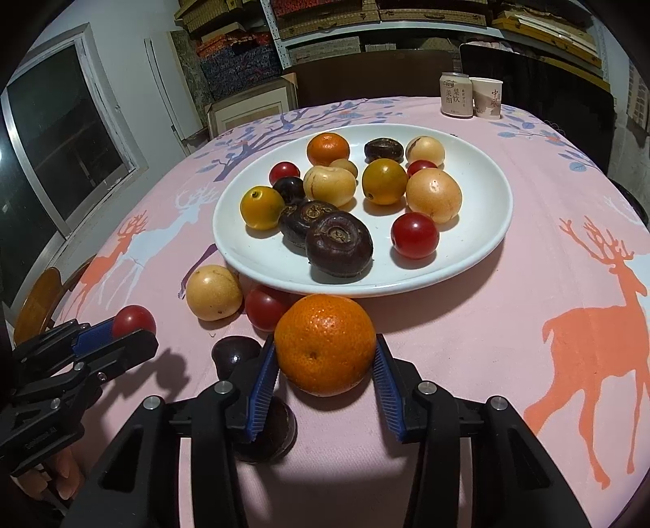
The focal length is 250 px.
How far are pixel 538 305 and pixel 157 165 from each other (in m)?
1.640

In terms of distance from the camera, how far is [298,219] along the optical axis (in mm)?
170

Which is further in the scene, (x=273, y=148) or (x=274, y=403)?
(x=273, y=148)

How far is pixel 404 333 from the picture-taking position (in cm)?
13.5

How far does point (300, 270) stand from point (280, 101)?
1366 mm

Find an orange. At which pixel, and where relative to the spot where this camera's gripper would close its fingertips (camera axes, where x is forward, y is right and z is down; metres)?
(325, 343), offset (-0.031, -0.002, -0.010)

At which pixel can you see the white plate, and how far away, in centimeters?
[488, 228], 13.9 centimeters

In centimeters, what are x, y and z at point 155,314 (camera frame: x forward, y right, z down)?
(18.9, -15.7, 3.5)

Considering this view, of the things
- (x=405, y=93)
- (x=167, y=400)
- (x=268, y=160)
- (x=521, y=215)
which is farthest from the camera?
(x=405, y=93)

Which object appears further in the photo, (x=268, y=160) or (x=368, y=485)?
(x=268, y=160)

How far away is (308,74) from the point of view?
100.8cm

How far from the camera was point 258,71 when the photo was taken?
1091 mm

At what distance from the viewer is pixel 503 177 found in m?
0.154

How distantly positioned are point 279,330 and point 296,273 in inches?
2.48

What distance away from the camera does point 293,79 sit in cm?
101.9

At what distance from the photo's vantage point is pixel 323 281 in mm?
157

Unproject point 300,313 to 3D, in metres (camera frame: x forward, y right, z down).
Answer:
(0.107, -0.011, 0.016)

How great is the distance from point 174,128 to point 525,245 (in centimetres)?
170.7

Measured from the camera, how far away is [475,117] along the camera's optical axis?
0.355 metres
